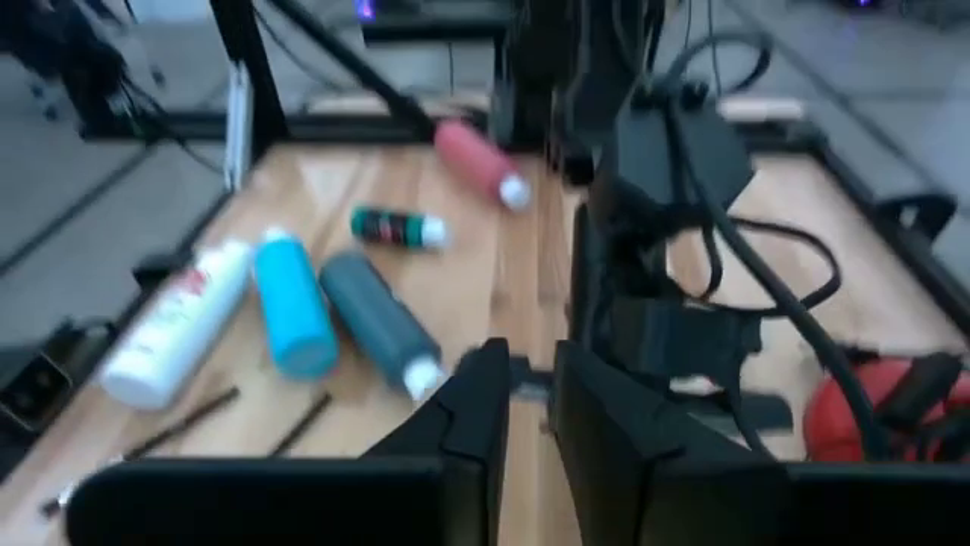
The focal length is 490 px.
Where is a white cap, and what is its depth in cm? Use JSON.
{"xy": [422, 370], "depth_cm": 35.5}
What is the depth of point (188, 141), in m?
0.697
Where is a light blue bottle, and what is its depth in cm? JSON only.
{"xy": [300, 335], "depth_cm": 36.8}
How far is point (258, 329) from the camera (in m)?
0.433
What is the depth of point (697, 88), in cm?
22.9
